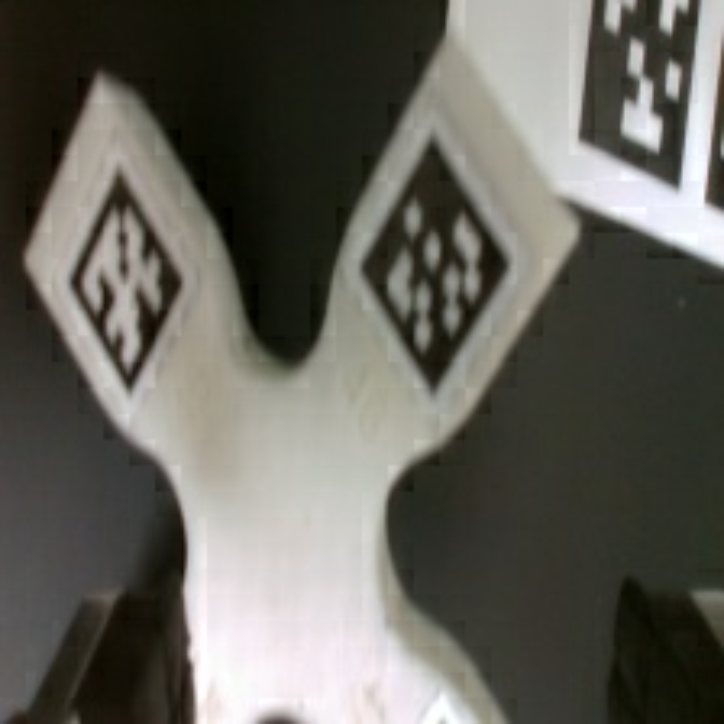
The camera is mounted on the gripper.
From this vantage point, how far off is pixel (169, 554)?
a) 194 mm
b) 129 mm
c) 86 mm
b
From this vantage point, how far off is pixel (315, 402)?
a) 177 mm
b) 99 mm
b
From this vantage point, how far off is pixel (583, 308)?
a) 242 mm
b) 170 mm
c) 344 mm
b
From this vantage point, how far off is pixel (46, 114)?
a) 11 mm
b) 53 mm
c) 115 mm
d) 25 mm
c
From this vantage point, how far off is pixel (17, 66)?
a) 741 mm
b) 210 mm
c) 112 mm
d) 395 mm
c
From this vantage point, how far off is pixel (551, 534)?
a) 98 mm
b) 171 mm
b
